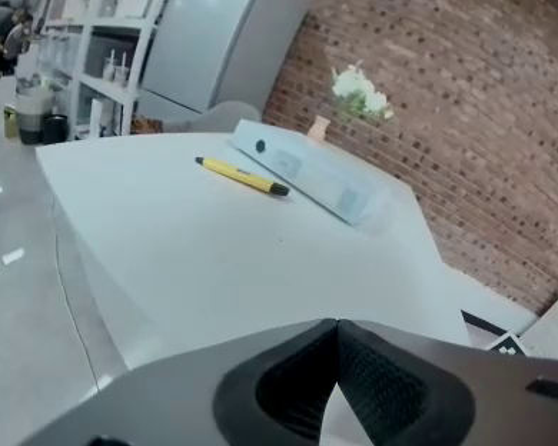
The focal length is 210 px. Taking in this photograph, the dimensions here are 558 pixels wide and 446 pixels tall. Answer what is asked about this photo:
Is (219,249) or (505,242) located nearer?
(219,249)

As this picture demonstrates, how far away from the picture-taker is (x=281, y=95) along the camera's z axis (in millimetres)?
1340

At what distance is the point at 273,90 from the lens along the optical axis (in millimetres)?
1351

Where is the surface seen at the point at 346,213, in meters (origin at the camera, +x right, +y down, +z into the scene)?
(0.112, -0.015, 0.347)

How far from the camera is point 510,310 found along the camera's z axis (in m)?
1.09

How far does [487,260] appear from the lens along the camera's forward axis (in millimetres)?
1100

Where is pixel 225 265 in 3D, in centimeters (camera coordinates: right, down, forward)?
(-5.1, 3.9, 20.6)

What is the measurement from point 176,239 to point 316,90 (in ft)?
4.51

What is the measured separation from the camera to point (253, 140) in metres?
0.44

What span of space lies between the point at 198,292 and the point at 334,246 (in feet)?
0.59

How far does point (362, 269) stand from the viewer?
0.26m

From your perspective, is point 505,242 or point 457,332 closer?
point 457,332

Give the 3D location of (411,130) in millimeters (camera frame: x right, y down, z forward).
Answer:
(778, -569, 1072)

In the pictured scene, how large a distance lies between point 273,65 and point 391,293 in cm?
138.4

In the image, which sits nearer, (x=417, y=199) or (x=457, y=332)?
(x=457, y=332)

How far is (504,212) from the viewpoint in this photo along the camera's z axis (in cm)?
94.5

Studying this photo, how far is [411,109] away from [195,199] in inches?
52.18

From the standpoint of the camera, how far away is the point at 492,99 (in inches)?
29.96

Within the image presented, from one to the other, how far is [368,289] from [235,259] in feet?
0.50

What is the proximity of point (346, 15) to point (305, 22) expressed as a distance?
0.27m

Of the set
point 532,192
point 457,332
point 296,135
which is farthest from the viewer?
point 532,192

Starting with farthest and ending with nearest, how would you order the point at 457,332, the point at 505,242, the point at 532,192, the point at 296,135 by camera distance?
the point at 505,242
the point at 532,192
the point at 296,135
the point at 457,332

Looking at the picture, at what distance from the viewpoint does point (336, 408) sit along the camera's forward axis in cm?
12.5
